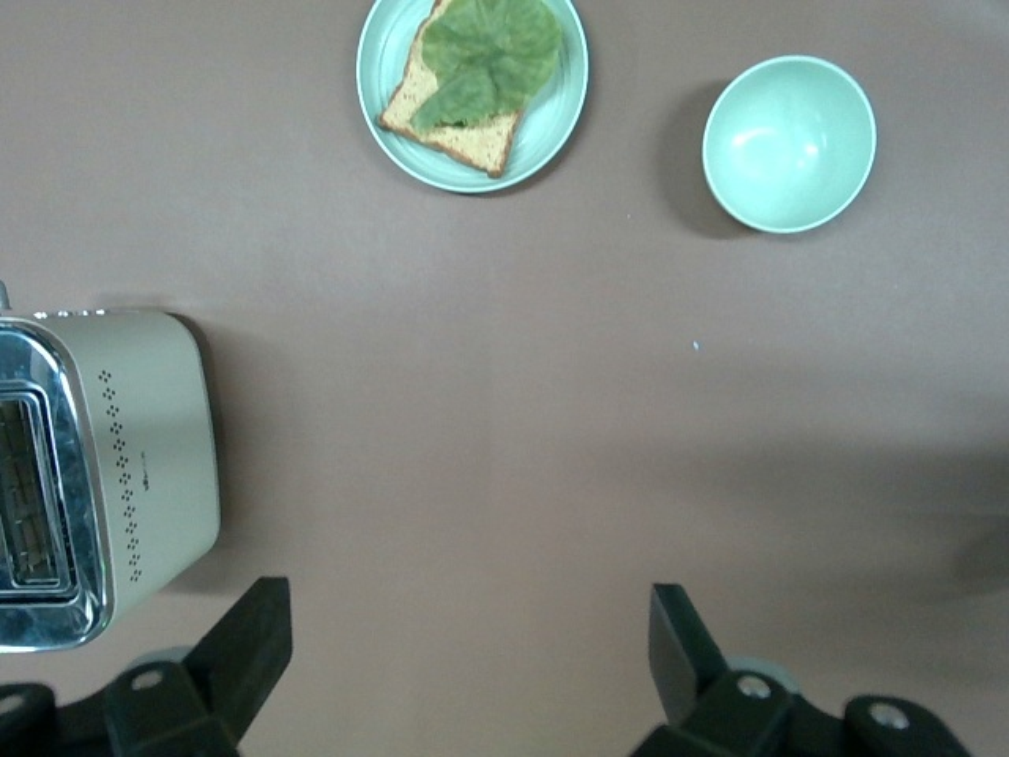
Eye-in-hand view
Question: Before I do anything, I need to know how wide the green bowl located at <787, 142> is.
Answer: 13.4 cm

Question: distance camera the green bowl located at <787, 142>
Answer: 51.9 cm

